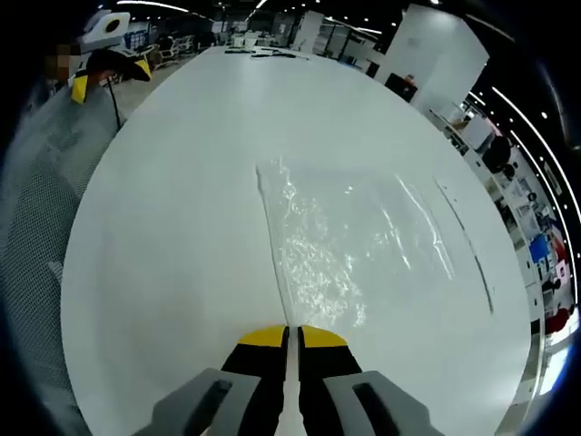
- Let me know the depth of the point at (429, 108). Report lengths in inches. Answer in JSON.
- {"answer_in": 62.8}
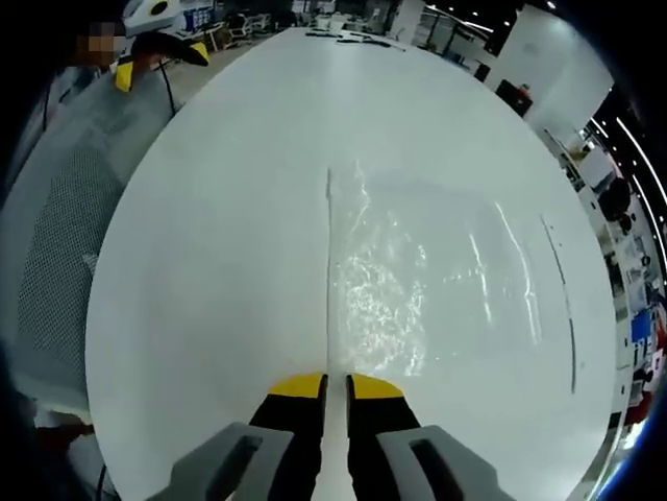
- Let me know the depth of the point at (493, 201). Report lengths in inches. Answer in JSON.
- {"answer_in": 8.3}
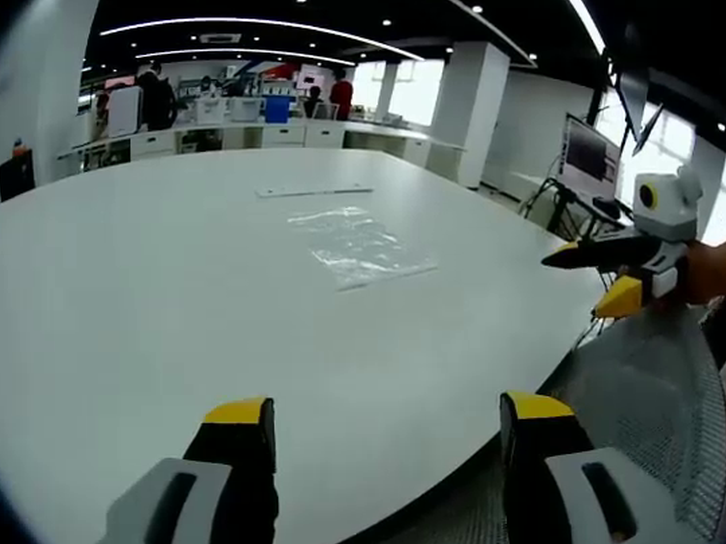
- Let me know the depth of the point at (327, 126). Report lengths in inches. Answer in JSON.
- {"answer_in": 94.7}
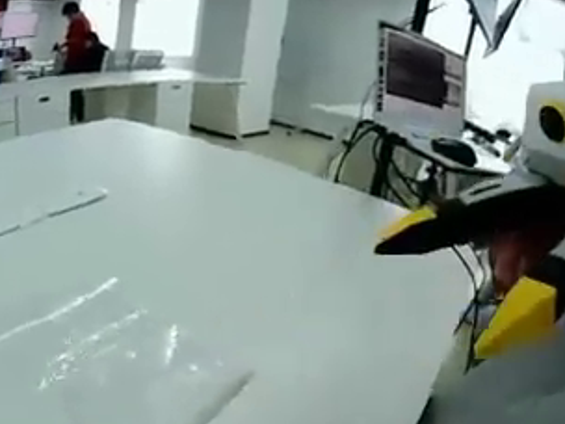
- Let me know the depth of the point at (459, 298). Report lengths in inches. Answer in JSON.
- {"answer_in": 20.0}
